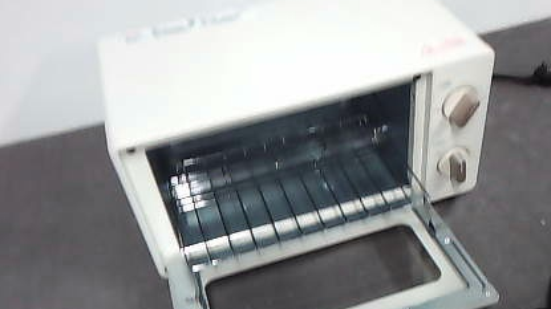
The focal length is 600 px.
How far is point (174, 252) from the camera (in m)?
0.61
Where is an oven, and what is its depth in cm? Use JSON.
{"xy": [298, 39], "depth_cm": 60.8}
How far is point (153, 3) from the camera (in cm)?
80.7
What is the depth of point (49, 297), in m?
0.66
